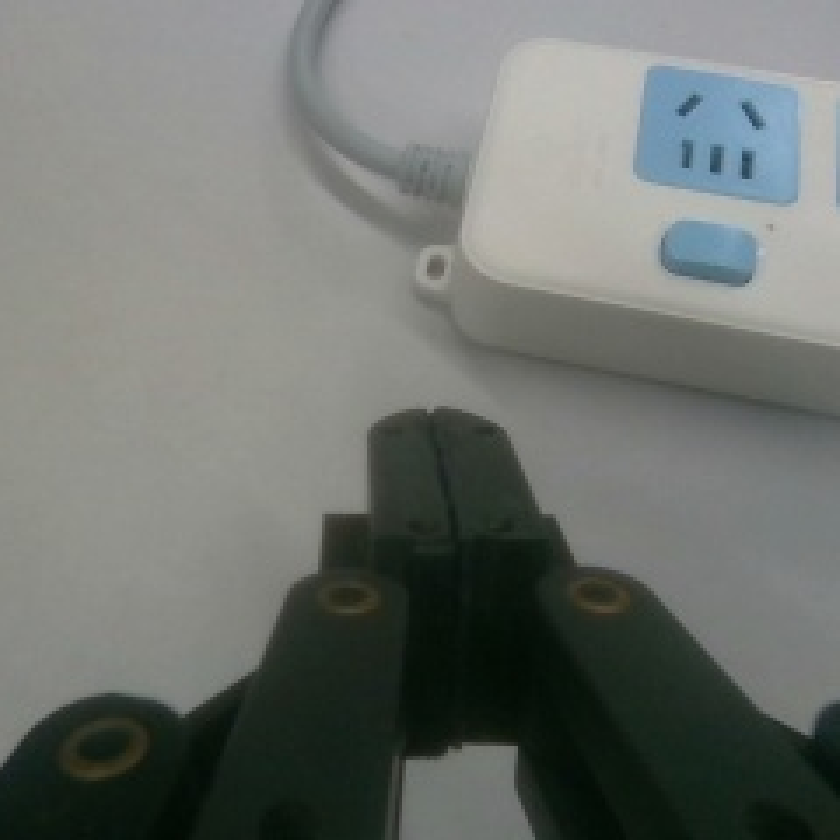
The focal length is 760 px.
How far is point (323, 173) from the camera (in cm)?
20.1
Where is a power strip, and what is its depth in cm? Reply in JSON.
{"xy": [799, 243], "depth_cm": 15.3}
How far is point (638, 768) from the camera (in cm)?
5.3
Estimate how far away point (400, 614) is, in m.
0.071
